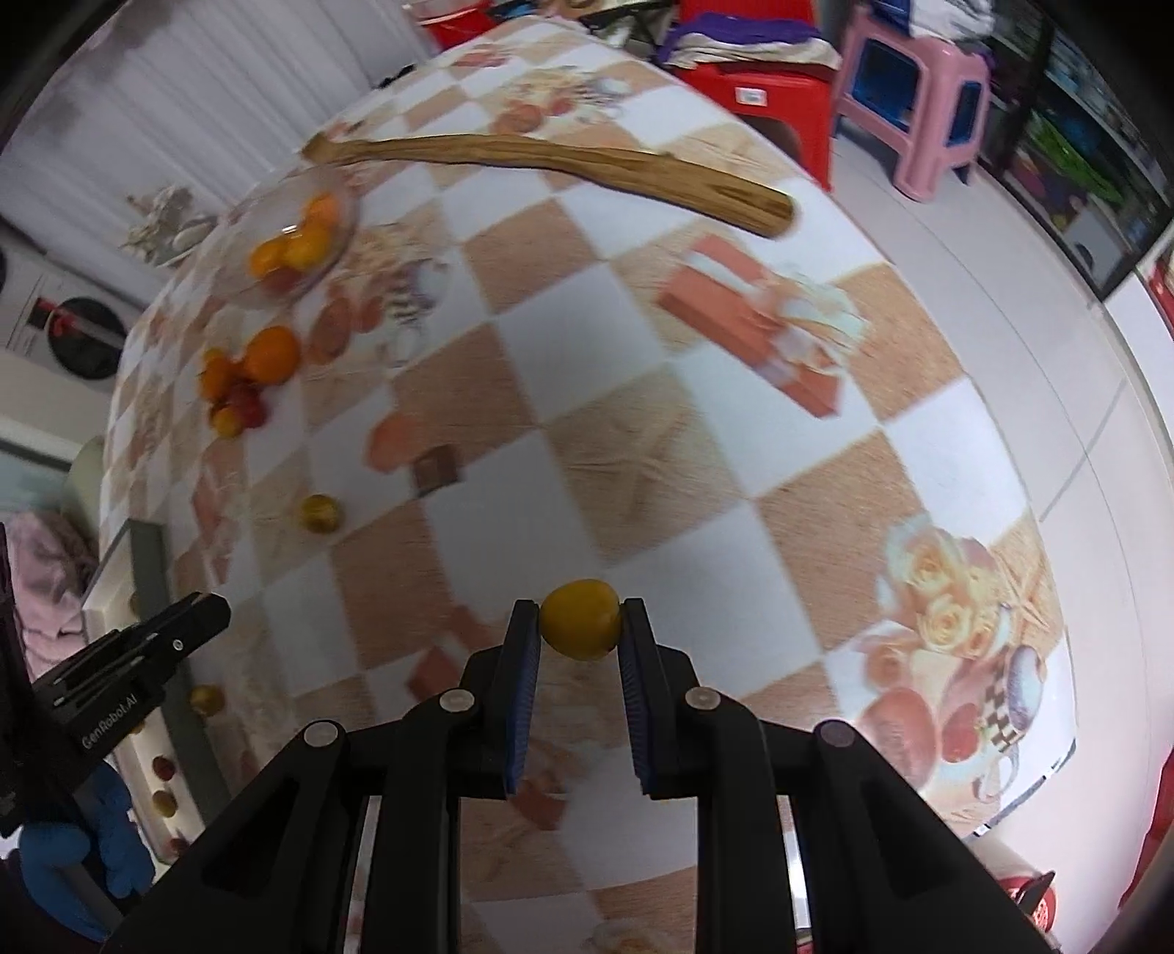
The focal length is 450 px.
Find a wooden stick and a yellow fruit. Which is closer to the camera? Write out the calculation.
Wooden stick: at (723, 197), depth ≈ 17.5 cm
Yellow fruit: at (580, 614), depth ≈ 10.8 cm
Compare the depths: 10.8 < 17.5
Answer: yellow fruit
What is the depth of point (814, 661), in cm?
14.3
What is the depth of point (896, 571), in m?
0.14
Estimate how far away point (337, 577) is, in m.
0.20
